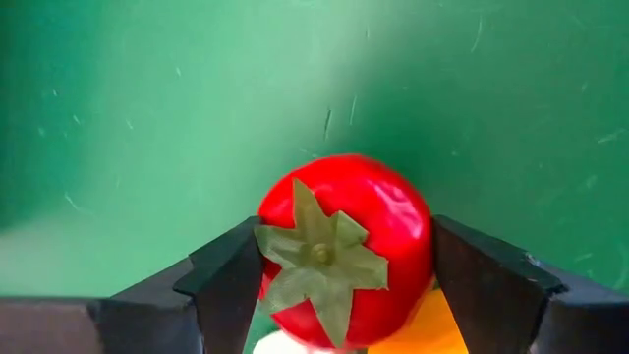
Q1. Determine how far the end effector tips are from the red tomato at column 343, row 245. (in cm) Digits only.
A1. 2

